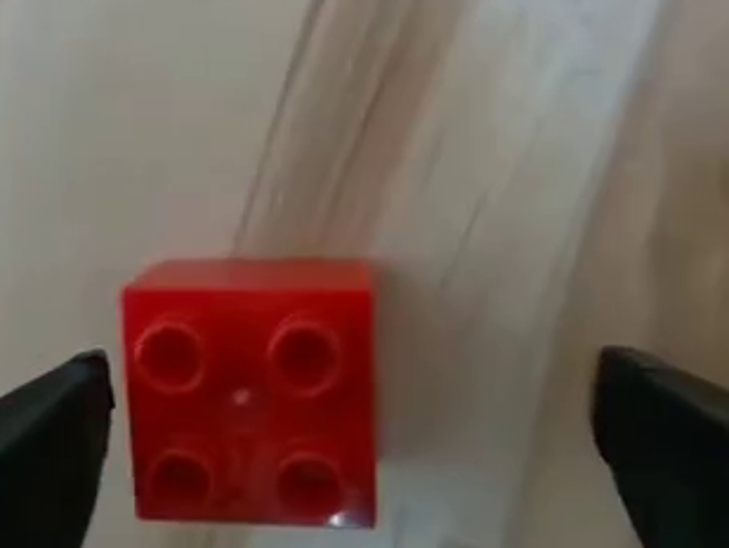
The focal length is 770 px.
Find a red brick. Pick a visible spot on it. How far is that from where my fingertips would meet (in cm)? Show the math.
Where the fingertips would meet: at (362, 382), depth ≈ 11.0 cm
Red brick: at (246, 423), depth ≈ 8.3 cm
Forward = object depth - fingertip depth = 8.3 - 11.0 = -2.7 cm
Right of the fingertips ≈ -1.5 cm
Down from the fingertips ≈ 0.0 cm
Straight-line distance = √(forward² + right² + down²) = √((-2.7)² + (-1.5)² + 0.0²) = 3.1 cm
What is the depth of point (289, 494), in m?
0.08
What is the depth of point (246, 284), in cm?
8.5
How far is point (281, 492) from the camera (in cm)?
8.4
